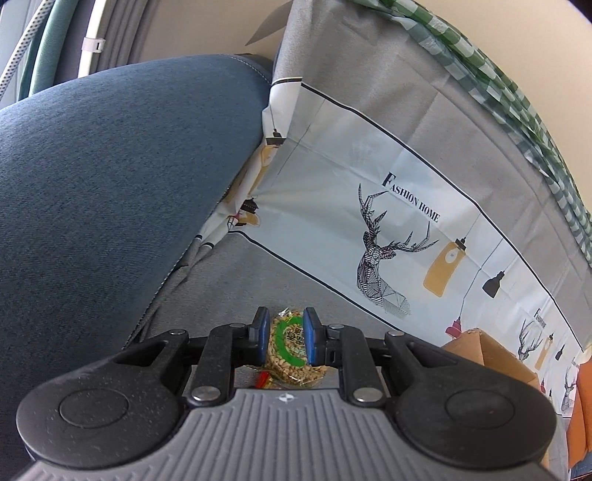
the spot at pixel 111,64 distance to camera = 18.6 inches
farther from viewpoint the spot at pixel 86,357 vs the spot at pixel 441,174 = The spot at pixel 441,174
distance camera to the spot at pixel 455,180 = 17.0 inches
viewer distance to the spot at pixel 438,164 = 16.7 inches
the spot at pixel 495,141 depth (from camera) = 15.1 inches
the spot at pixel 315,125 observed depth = 16.1 inches
